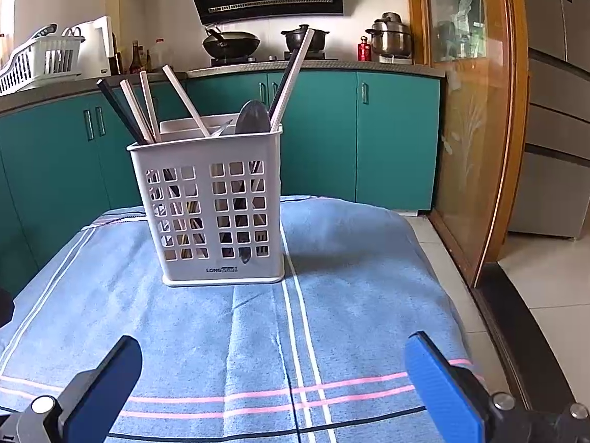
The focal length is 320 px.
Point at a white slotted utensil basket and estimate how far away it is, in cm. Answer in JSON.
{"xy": [210, 193], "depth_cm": 28.1}
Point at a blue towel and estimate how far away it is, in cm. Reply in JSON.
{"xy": [275, 442], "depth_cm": 17.8}
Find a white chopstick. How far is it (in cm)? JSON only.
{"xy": [151, 106], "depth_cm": 30.1}
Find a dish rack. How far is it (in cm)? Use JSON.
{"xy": [43, 60], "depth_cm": 60.1}
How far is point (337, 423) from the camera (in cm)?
18.6
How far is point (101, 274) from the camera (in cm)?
36.1
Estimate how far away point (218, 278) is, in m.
0.332
